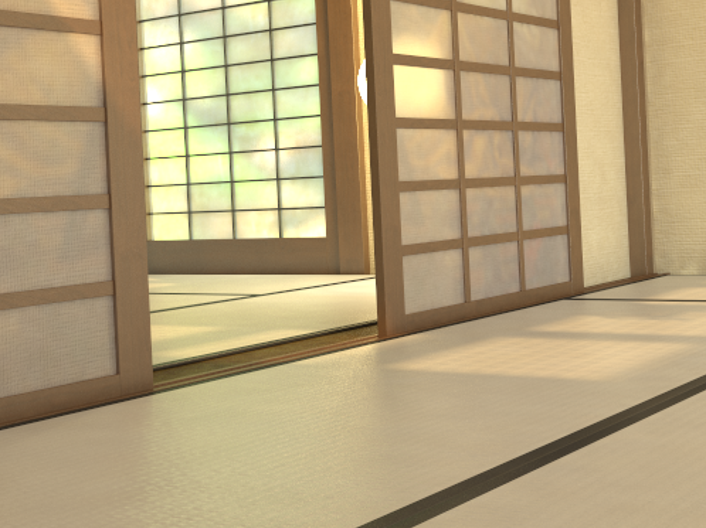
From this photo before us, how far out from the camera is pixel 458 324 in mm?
3655

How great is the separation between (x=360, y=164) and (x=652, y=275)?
1486mm

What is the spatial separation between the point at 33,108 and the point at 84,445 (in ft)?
2.31

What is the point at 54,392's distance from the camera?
2.45 meters

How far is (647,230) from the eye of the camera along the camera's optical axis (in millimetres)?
5179

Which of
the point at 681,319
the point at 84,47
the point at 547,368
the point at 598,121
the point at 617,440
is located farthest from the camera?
the point at 598,121

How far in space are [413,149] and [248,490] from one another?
2.00 meters

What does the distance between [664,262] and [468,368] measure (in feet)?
8.72

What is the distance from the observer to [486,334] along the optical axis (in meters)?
3.39

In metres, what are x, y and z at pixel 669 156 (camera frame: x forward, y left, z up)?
(5.18, -1.29, 0.44)

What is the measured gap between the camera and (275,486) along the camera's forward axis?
1.76 metres

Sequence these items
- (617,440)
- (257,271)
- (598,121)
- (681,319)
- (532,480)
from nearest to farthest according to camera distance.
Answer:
1. (532,480)
2. (617,440)
3. (681,319)
4. (598,121)
5. (257,271)

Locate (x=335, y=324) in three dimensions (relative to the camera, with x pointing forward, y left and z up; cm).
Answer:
(379, 5, -18)

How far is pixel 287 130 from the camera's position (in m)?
6.24

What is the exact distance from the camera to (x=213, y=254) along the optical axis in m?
6.52

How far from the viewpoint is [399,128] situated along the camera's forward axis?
11.6 ft

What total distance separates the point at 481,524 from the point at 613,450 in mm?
446

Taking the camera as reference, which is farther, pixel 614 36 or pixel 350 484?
pixel 614 36

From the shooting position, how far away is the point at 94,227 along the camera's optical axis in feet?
8.38

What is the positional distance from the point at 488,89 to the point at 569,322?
0.83m

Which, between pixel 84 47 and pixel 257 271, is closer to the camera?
pixel 84 47

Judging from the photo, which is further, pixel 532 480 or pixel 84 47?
pixel 84 47

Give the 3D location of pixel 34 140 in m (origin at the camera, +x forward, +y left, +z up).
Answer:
(2.42, 0.62, 0.24)
